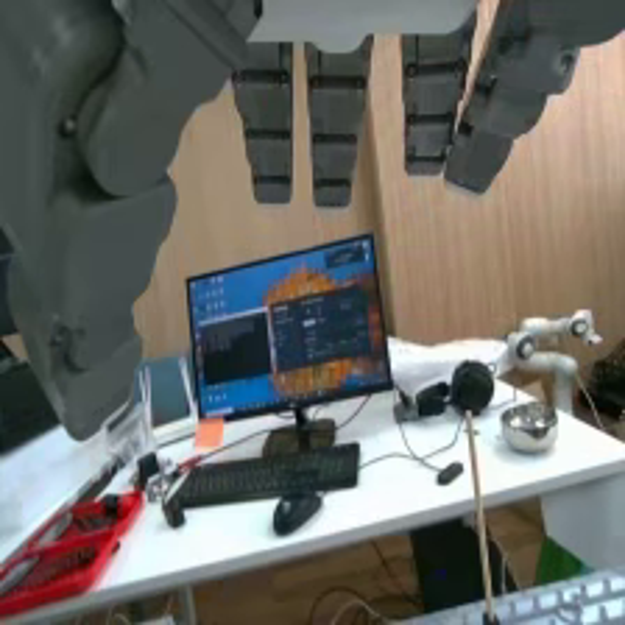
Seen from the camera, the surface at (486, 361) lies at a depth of 1.098 m.
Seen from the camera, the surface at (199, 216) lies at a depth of 2.747 m.
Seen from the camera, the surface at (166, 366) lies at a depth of 2.544 m.
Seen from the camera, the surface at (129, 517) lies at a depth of 0.830 m.
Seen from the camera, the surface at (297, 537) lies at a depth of 0.688 m.
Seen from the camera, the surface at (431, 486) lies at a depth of 0.741 m.
